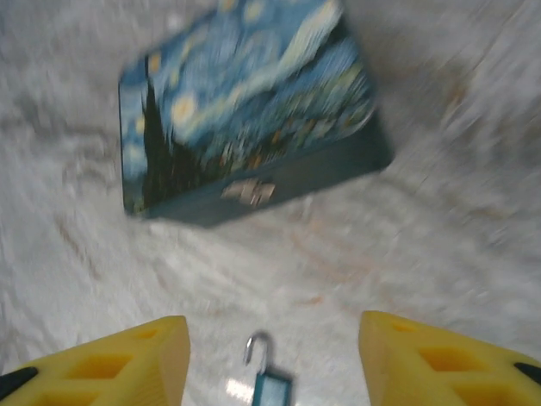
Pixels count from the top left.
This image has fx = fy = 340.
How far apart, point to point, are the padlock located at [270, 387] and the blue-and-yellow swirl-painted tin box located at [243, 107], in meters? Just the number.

0.184

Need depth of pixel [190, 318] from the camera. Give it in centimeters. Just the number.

27.5

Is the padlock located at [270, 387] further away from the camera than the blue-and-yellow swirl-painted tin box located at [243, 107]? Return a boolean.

True

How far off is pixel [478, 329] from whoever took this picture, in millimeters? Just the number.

183

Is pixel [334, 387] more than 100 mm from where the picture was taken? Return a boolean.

True

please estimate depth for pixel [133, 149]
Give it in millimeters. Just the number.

236

